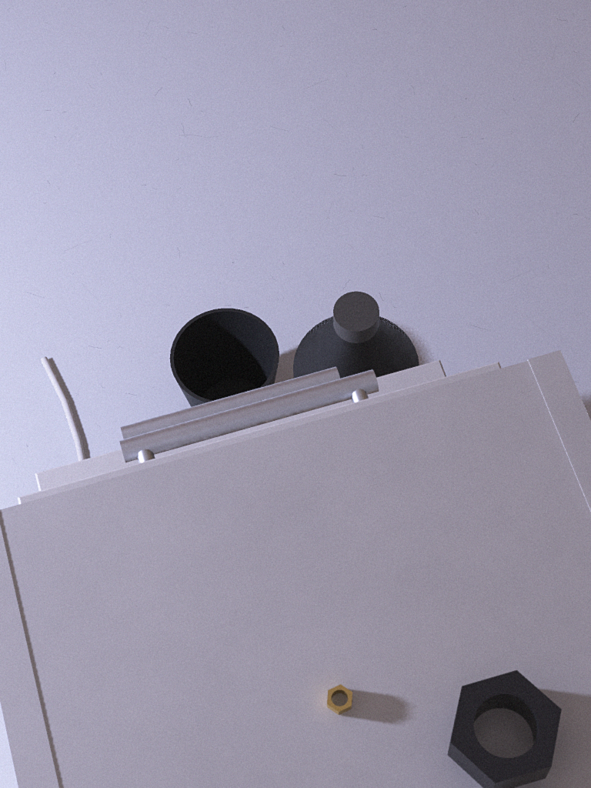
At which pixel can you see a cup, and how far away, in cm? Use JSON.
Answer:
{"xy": [223, 355], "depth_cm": 130.0}

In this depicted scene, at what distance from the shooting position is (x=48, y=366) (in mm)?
1337

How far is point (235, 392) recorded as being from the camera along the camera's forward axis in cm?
132.2

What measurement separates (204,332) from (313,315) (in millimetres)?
131

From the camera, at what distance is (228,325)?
4.152ft

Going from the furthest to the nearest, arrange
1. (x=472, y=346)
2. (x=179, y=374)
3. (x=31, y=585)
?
(x=472, y=346) > (x=179, y=374) > (x=31, y=585)

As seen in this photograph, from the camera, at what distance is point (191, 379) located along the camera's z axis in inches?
50.62

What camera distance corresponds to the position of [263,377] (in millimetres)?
1299

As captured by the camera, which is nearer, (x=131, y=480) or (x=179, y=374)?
(x=131, y=480)

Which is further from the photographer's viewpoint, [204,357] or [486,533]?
[204,357]

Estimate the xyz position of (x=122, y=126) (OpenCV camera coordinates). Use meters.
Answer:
(-0.164, -0.253, 1.457)

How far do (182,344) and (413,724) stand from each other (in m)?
0.684

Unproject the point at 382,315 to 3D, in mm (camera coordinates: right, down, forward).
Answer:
(76, -69, 1355)

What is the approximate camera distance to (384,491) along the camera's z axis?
0.648 meters

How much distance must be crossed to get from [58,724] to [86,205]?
2.860 feet

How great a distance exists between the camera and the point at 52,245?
1.400 metres

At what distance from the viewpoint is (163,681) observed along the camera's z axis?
0.614m

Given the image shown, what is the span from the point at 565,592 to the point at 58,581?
8.18 inches
